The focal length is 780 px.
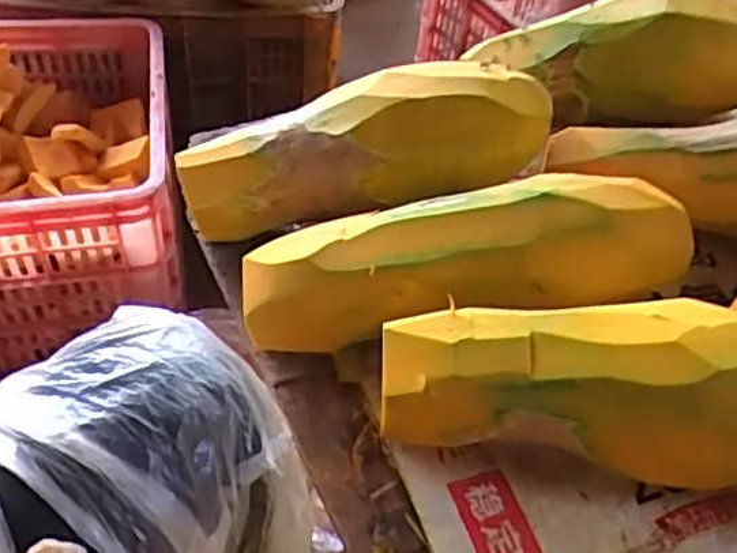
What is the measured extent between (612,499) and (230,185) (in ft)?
1.134

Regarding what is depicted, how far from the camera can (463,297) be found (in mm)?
508

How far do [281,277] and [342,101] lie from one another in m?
0.160

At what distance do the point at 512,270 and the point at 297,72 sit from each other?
0.665 meters

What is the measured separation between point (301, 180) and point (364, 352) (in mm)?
136

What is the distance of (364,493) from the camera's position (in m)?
0.500

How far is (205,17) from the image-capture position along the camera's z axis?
3.287 ft

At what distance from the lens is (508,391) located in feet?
1.518

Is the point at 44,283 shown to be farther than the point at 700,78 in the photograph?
Yes

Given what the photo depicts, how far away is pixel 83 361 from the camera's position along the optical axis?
14.08 inches

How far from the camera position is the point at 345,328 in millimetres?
526

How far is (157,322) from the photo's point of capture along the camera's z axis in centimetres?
38.1

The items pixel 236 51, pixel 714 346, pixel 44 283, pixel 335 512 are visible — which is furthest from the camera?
pixel 236 51

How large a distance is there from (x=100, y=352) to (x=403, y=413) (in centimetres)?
19.5

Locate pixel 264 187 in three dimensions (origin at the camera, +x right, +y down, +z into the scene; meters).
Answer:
(-0.077, -0.066, 0.582)

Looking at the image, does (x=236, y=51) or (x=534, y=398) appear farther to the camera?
(x=236, y=51)

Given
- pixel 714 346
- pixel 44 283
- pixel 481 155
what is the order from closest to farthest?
pixel 714 346 < pixel 481 155 < pixel 44 283

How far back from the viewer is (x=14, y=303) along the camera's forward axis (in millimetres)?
870

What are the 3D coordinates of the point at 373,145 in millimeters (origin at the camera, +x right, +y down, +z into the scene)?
(4, -96, 572)

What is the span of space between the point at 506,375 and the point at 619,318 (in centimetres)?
7.6

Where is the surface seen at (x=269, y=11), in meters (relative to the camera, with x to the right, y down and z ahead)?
(-0.125, -0.333, 0.983)

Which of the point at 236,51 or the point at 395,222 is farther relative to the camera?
the point at 236,51

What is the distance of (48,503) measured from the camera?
324mm
